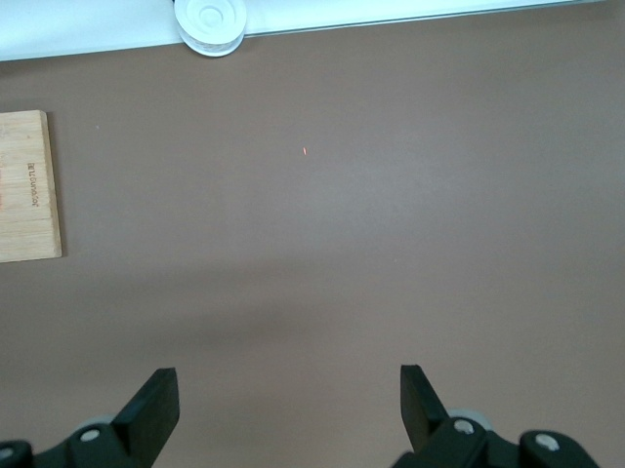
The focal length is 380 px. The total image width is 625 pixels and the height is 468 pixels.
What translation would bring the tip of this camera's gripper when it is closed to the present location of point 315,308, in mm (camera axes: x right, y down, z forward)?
(12, 59, 450)

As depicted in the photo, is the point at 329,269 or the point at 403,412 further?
the point at 329,269

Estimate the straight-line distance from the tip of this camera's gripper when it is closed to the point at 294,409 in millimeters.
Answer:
512

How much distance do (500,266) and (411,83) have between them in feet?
1.075

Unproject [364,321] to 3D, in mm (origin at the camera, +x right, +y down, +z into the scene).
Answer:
(81, 139, 614)

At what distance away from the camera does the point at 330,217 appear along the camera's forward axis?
60.8 centimetres

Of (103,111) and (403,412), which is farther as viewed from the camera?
(103,111)

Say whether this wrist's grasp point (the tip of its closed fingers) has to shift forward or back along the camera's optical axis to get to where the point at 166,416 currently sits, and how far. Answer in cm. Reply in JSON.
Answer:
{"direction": "back", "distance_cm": 2.6}

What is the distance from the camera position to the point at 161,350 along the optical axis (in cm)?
61.9

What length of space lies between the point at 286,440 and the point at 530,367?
16.53 inches

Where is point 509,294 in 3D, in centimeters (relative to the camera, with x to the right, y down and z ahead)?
(31.6, 9.7, 61.0)

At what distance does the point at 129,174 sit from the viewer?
0.608 metres

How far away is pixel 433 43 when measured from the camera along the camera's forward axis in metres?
0.595

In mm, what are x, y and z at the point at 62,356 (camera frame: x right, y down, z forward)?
(-418, 200, 619)

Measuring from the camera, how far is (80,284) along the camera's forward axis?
615 mm

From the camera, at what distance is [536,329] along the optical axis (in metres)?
0.612

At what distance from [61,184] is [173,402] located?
604 millimetres

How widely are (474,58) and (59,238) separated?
72.6 centimetres

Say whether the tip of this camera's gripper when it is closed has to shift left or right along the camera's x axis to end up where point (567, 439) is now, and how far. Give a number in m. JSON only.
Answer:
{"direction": "right", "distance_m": 0.075}

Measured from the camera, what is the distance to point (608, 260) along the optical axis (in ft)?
1.988

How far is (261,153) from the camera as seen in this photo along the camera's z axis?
60.5 centimetres

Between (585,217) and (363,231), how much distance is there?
35.9 centimetres

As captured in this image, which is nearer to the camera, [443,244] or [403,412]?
[403,412]

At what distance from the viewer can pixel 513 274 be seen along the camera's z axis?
0.609 meters

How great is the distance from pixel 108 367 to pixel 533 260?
0.717 meters
